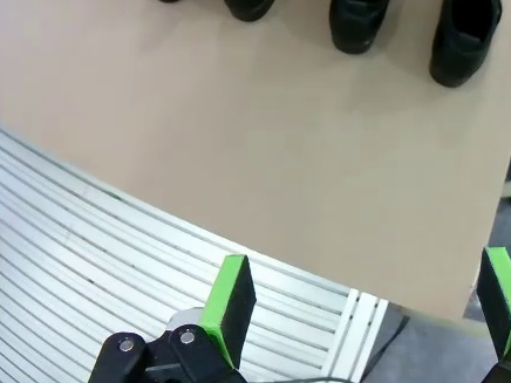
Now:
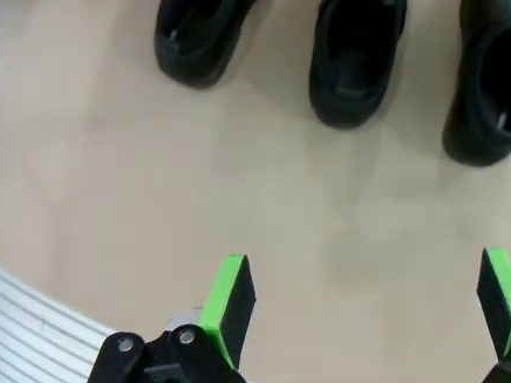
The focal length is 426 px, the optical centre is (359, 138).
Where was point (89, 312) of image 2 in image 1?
[125, 188]
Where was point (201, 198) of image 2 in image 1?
[238, 97]
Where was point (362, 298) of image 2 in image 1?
[360, 184]
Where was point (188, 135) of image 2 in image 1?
[234, 53]
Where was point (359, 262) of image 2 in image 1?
[359, 154]
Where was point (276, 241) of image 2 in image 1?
[293, 132]
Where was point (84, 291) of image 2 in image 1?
[125, 170]
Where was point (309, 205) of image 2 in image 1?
[323, 107]
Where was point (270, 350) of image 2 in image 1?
[277, 225]
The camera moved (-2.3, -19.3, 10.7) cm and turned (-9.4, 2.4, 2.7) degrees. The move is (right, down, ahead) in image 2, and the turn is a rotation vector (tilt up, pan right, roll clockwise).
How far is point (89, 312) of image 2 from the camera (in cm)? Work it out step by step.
In image 1: (125, 188)
Lens distortion: too large to triangulate
Estimated depth ~ 37.7 cm
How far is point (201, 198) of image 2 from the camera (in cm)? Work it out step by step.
In image 1: (238, 97)
Lens distortion: too large to triangulate
Estimated depth ~ 40.9 cm
